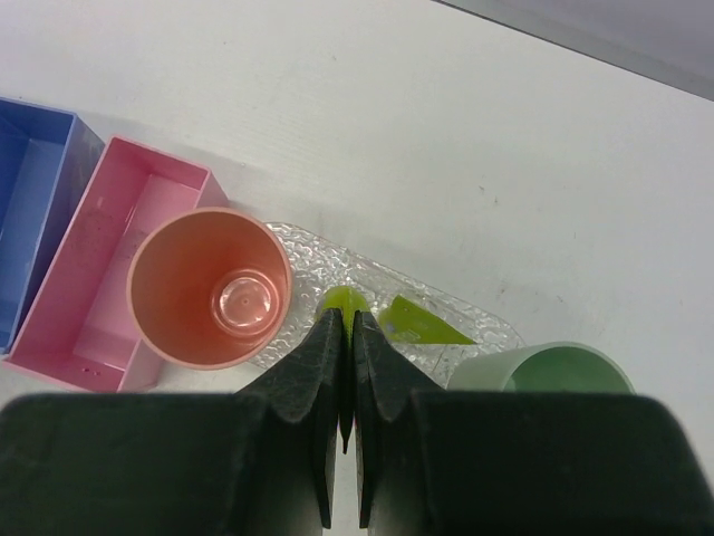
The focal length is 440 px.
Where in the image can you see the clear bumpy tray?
(293,241)

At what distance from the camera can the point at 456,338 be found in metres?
0.23

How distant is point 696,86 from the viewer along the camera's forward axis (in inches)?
17.56

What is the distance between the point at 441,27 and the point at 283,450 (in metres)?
0.45

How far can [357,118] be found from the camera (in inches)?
15.52

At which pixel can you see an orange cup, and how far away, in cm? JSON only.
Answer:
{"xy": [212, 287], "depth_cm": 35.1}

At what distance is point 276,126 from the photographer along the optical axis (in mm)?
386

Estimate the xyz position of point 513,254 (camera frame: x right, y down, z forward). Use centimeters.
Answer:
(14.1, -1.1, 38.9)

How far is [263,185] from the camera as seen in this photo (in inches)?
14.88

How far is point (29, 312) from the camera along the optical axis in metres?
0.28

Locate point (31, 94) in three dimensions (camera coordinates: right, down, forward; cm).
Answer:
(-27.6, -14.7, 37.1)

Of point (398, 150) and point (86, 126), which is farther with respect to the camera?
point (398, 150)

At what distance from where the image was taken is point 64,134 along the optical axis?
1.116 ft

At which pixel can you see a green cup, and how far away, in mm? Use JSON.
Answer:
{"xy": [563, 369], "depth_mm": 287}

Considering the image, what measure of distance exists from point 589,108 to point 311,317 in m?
0.33

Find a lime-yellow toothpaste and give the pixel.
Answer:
(346,299)

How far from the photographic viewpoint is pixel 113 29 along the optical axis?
38.6 cm

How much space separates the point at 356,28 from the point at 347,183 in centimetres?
15.2

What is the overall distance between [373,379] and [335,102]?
1.157ft

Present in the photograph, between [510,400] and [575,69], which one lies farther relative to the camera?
[575,69]

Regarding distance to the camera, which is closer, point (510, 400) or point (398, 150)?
point (510, 400)
